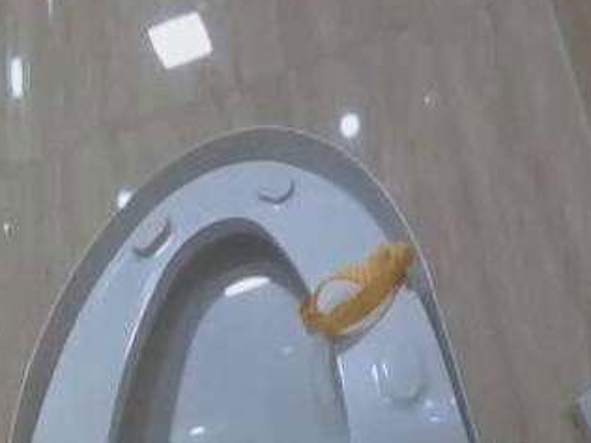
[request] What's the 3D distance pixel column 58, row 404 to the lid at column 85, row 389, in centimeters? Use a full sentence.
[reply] As the crow flies, pixel column 58, row 404 to the lid at column 85, row 389 is 2.4cm.
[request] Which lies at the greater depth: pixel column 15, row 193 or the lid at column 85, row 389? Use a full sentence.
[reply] Measured from the camera, the farther of pixel column 15, row 193 and the lid at column 85, row 389 is pixel column 15, row 193.
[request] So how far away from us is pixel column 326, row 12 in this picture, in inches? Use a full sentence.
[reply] From where the picture was taken, pixel column 326, row 12 is about 41.0in away.
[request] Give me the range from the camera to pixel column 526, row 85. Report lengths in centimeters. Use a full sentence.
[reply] Pixel column 526, row 85 appears at a camera distance of 98.5cm.
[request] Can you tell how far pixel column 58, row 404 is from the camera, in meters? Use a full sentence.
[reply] Looking through the camera, pixel column 58, row 404 is about 0.521m away.
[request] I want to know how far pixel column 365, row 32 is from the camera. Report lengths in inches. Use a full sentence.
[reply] The distance from the camera to pixel column 365, row 32 is 40.5in.
